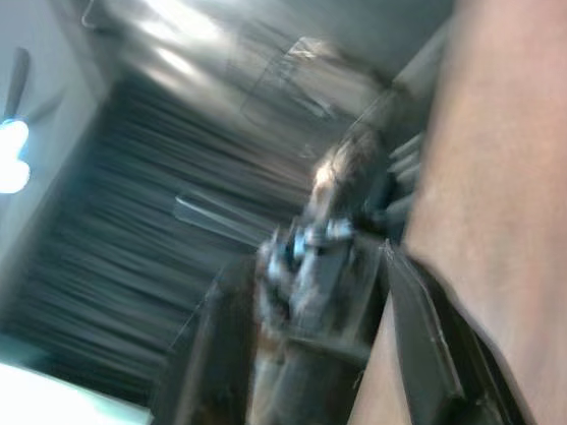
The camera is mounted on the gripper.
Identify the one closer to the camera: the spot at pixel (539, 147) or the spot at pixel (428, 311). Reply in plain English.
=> The spot at pixel (428, 311) is in front.
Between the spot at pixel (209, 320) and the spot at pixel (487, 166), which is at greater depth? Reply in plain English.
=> The spot at pixel (487, 166) is farther.
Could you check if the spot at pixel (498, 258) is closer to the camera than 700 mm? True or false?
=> true
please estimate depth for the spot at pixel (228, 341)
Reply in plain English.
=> It's roughly 76 mm from the lens.
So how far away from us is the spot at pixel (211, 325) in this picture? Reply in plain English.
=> I'd say 76 mm.
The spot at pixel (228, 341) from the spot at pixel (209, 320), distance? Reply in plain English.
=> Estimated: 5 mm.
